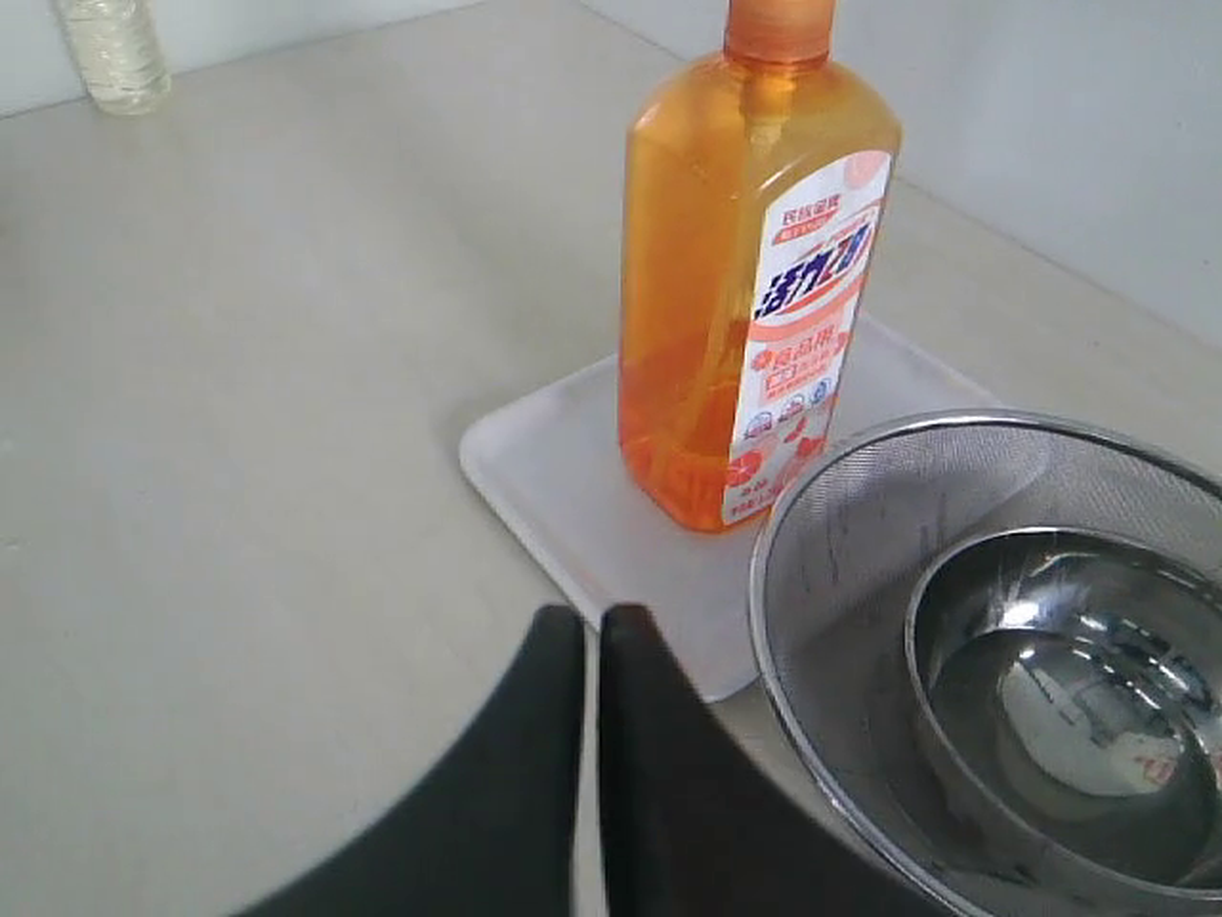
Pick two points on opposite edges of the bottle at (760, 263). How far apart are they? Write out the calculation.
Physical size ≈ 10.0 cm
Endpoints: (625, 230), (860, 289)
Size in the image = sqrt((860 - 625)^2 + (289 - 230)^2) = 242 px
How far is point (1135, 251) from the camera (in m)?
0.58
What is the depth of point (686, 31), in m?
0.88
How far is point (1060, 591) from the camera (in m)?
0.38
